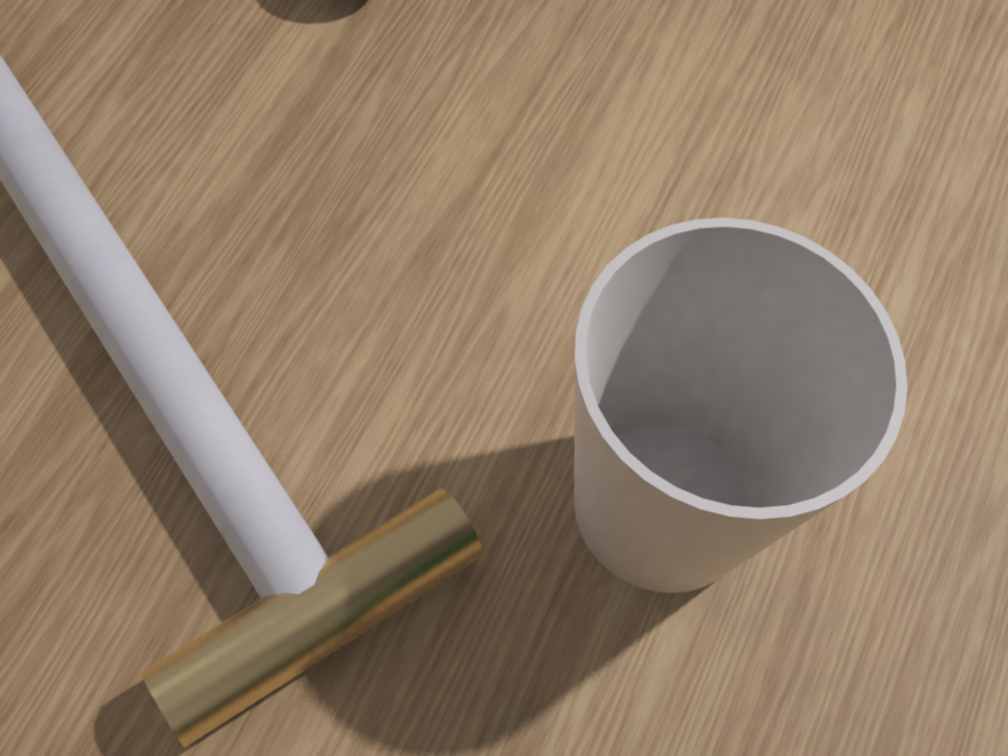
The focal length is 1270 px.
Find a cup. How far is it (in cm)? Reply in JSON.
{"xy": [724, 397], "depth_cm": 43.0}
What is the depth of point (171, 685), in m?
0.38
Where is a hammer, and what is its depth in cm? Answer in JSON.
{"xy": [220, 464], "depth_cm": 41.2}
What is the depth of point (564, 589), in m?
0.43
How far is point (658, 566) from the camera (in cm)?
39.5
